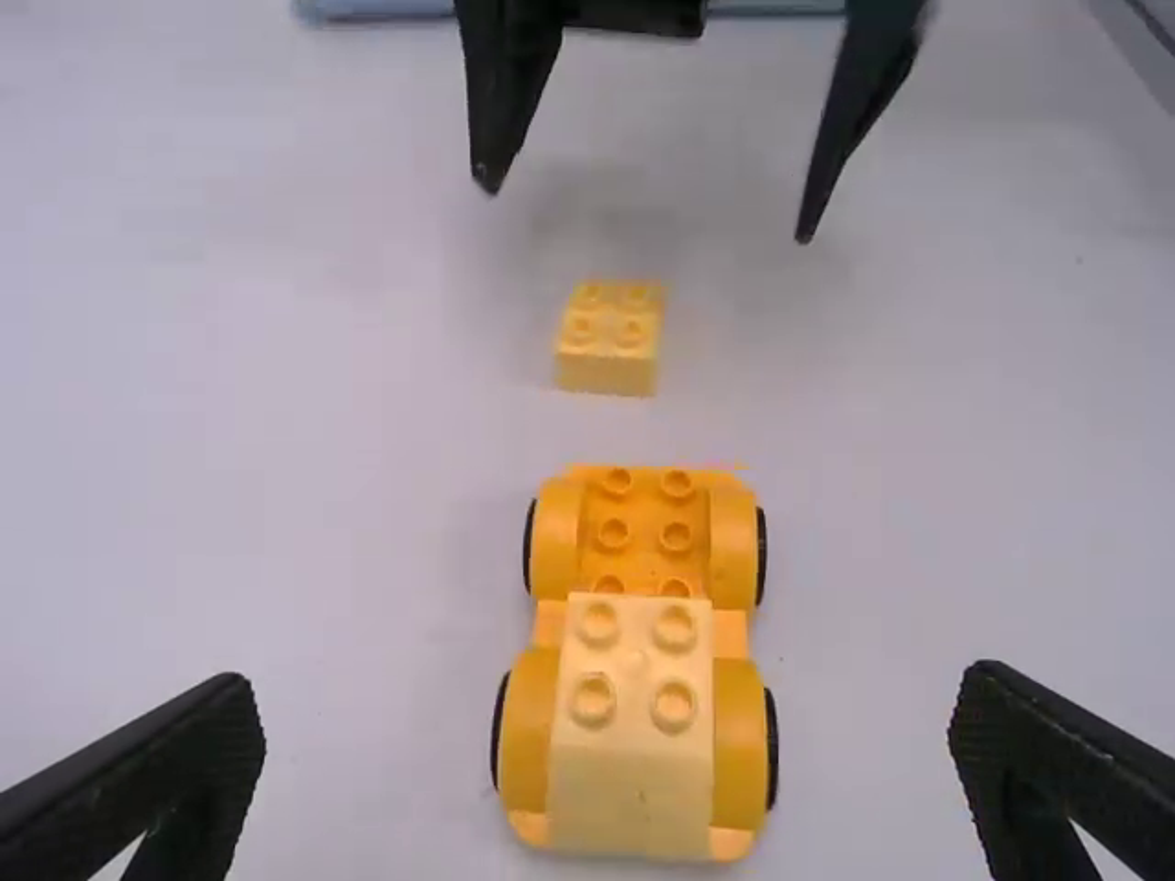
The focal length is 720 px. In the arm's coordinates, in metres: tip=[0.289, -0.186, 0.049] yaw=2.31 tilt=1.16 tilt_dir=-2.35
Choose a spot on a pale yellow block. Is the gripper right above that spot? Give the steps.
Pale yellow block: at (630, 771)
Going straight down, the gripper lands at: (642, 810)
Error right in the image ≈ -0.001 m
Error up in the image ≈ 0.006 m
Image right, in the arm's axes = (cos(yaw), sin(yaw)) = (cos(2.31), sin(2.31)) = (-0.674, 0.739)
Image up, in the arm's axes = (-sin(yaw), cos(yaw)) = (-0.739, -0.674)
Move = error right × image right + error up × image up = -0.001 × (-0.674, 0.739) + 0.006 × (-0.739, -0.674) = (-0.004, -0.005) m
New position = tip + move = (0.289, -0.186) + (-0.004, -0.005) = (0.285, -0.191) m
Distance to move = √((-0.004)² + (-0.005)²) = 0.006 m
Lined up (within 0.02 m)? 0.006 < 0.02, so yes
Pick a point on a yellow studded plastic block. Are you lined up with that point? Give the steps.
Yellow studded plastic block: at (610, 331)
Going straight down, the gripper lands at: (642, 810)
Error right in the image ≈ -0.006 m
Error up in the image ≈ 0.150 m
Image right, in the arm's axes = (cos(yaw), sin(yaw)) = (cos(2.31), sin(2.31)) = (-0.674, 0.739)
Image up, in the arm's axes = (-sin(yaw), cos(yaw)) = (-0.739, -0.674)
Move = error right × image right + error up × image up = -0.006 × (-0.674, 0.739) + 0.150 × (-0.739, -0.674) = (-0.107, -0.106) m
New position = tip + move = (0.289, -0.186) + (-0.107, -0.106) = (0.182, -0.292) m
Distance to move = √((-0.107)² + (-0.106)²) = 0.151 m
Lined up (within 0.02 m)? 0.151 ≥ 0.02, so no
